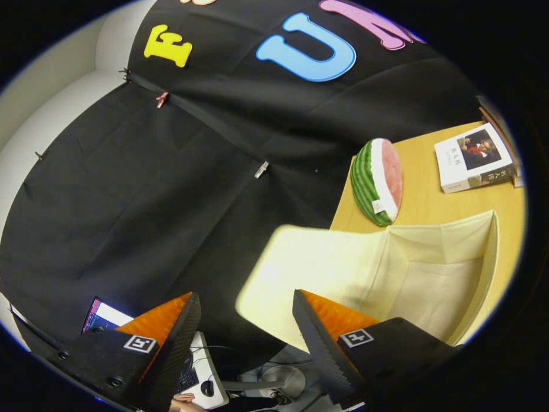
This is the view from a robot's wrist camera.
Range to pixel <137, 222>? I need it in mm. 678 millimeters
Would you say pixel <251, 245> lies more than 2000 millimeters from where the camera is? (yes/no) No
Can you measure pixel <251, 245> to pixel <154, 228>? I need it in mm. 450 millimeters
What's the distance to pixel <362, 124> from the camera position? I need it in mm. 650 millimeters
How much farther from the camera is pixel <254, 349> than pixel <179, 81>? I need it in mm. 105 millimeters
